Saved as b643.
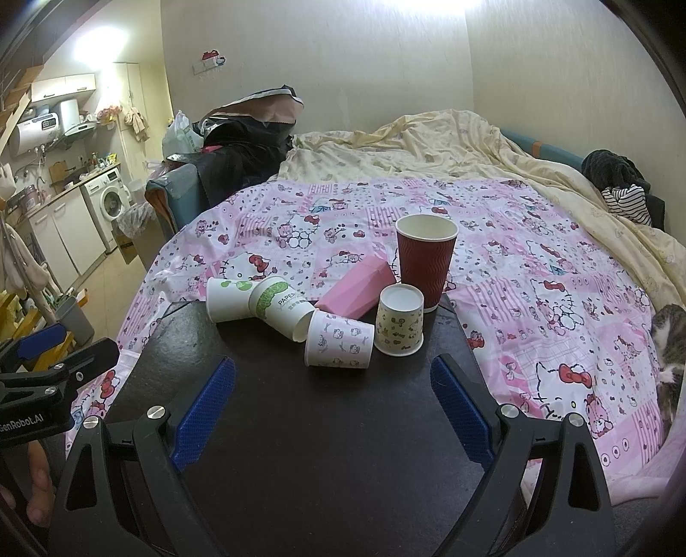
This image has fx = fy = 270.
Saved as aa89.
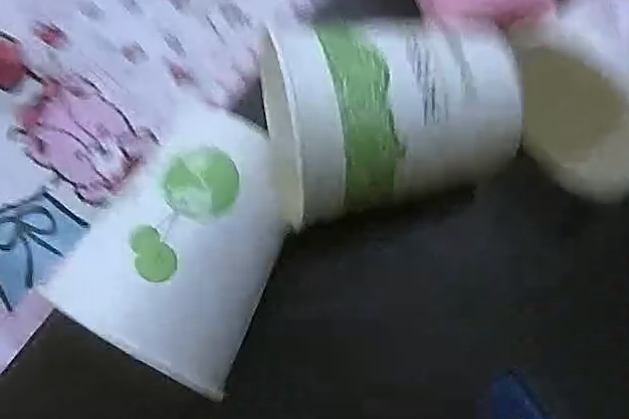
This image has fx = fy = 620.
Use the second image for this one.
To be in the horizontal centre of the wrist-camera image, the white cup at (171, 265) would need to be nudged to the right.
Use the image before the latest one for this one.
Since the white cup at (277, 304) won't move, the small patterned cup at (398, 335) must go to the left in the image to meet it.
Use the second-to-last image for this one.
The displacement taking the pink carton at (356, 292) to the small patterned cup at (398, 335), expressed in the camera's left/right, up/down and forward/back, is 4.8 cm right, 5.0 cm down and 4.6 cm back.
